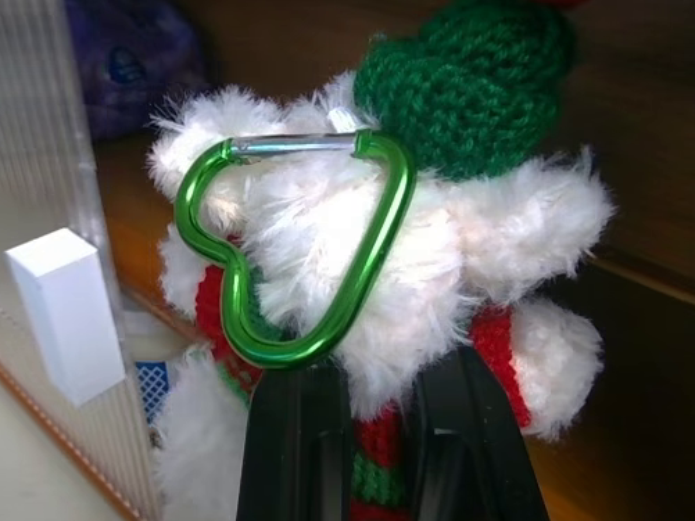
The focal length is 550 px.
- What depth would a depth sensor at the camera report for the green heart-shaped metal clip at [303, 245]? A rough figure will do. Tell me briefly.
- 8 centimeters from the camera.
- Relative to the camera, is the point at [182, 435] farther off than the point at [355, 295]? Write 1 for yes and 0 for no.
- 1
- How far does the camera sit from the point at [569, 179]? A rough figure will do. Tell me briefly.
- Roughly 9 centimeters.
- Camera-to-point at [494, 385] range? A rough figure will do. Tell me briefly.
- The depth is 8 centimeters.
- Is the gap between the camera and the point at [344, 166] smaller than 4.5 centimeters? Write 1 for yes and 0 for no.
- 0
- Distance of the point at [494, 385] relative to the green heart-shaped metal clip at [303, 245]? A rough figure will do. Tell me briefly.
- Approximately 4 centimeters.
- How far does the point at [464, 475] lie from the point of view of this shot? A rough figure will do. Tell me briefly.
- 7 centimeters or so.
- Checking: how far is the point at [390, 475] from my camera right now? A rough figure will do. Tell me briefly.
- I'd say 9 centimeters.
